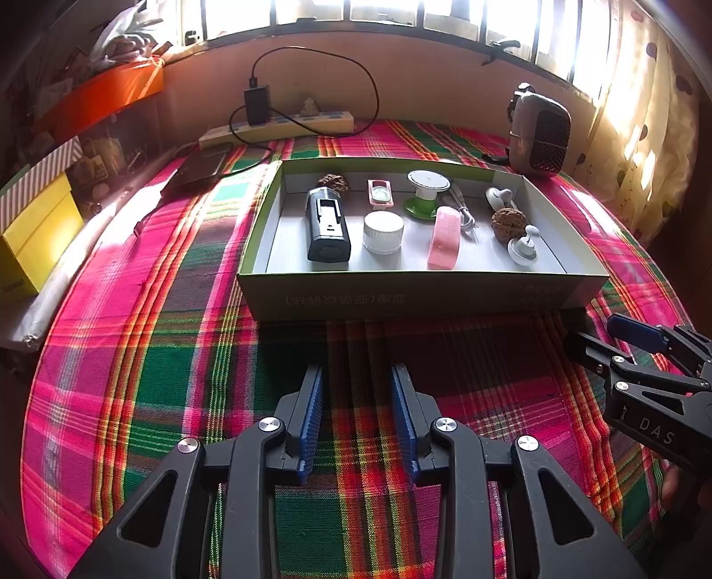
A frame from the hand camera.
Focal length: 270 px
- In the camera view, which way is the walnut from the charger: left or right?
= right
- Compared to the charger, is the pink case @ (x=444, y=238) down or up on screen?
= down
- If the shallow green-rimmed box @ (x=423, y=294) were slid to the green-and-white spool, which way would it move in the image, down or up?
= up
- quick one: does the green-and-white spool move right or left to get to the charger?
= left
